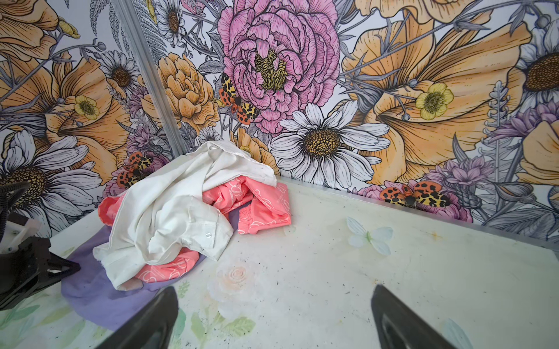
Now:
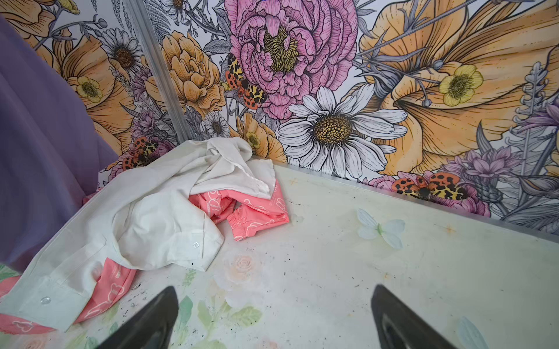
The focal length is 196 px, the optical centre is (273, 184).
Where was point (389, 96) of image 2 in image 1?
[371, 111]
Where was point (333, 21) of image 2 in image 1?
[318, 45]
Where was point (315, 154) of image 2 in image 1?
[306, 166]
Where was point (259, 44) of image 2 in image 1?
[250, 65]
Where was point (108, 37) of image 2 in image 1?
[106, 59]
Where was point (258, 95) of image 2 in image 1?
[251, 111]
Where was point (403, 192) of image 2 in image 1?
[390, 200]
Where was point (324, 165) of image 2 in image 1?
[315, 176]
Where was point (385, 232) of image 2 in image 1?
[373, 240]
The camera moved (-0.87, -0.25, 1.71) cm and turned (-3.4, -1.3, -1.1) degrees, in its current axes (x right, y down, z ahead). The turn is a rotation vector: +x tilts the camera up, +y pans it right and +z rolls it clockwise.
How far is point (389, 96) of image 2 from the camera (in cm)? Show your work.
Match in image 1: (371, 111)
Lens distortion: small
Without the rotation = (371, 111) rotated by (3.4, 1.3, 1.1) degrees = (381, 98)
Parallax in x = 381 - 389 = -8 px, too small to triangulate
Estimated depth ~ 42.6 cm
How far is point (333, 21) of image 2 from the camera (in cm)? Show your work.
Match in image 1: (318, 45)
Lens distortion: small, but non-square pixels can throw off triangulation
Estimated depth ~ 40.3 cm
